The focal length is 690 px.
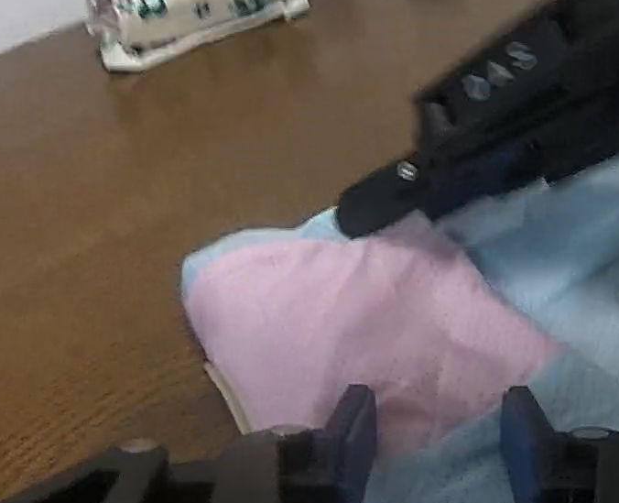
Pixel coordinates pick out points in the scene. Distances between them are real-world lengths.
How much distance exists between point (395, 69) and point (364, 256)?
0.240 m

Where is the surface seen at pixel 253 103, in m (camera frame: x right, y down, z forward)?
(-0.036, -0.090, 0.414)

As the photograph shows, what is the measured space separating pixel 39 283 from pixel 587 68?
0.819 ft

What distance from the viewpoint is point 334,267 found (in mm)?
213

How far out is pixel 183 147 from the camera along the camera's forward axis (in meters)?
0.381

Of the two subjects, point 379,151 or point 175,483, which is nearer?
point 175,483

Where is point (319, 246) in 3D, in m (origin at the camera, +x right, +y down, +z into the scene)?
(0.003, -0.001, 0.225)

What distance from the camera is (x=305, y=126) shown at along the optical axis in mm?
376

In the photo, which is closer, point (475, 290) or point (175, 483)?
point (175, 483)

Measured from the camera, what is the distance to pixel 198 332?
0.224 metres

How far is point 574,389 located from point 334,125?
232 mm

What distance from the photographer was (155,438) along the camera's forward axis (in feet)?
0.707

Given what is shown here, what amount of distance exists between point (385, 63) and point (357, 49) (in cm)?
3.6

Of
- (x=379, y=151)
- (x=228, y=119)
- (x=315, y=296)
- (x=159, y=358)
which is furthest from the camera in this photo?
(x=228, y=119)

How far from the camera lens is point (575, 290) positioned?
0.741ft

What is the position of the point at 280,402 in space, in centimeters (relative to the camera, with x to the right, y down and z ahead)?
(-0.9, 4.2, 18.6)

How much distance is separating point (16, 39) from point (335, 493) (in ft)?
2.297

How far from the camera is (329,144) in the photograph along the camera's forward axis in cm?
35.3

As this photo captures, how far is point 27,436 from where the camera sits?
22.4 cm

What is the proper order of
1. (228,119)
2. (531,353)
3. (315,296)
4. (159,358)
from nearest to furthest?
(531,353) → (315,296) → (159,358) → (228,119)

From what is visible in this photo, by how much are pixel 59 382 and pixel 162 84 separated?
0.279 metres

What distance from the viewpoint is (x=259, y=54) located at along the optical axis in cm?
48.3
